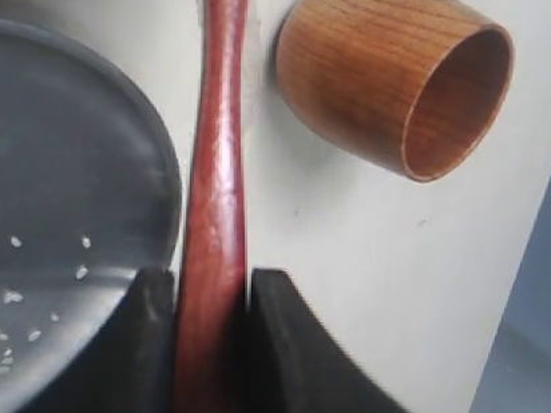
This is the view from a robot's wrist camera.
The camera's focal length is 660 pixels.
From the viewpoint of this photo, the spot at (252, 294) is 109 millimeters away.
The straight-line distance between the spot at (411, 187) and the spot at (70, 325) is 240 millimeters.
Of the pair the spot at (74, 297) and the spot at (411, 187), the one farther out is the spot at (411, 187).
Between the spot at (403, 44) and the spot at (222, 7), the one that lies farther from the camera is the spot at (403, 44).
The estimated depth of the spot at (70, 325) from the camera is 286 millimeters.
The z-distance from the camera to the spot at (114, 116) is 233 millimeters.
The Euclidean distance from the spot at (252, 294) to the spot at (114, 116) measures 144 millimeters.
